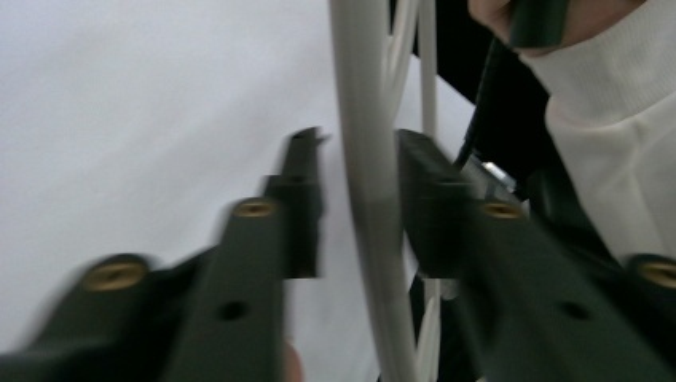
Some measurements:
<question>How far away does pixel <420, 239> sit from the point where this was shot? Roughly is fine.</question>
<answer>Roughly 9 centimeters from the viewpoint.</answer>
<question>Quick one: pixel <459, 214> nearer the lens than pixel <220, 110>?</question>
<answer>yes</answer>
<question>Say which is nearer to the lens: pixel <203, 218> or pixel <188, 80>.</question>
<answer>Pixel <203, 218> is nearer.</answer>
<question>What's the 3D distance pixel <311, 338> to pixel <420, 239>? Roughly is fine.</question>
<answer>Around 15 centimeters, point to point.</answer>
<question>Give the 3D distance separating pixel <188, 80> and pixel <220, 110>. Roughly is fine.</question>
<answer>Roughly 3 centimeters in a straight line.</answer>
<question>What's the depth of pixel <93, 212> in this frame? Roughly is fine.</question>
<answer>Approximately 19 centimeters.</answer>
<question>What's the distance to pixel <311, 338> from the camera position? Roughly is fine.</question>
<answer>Its depth is about 21 centimeters.</answer>
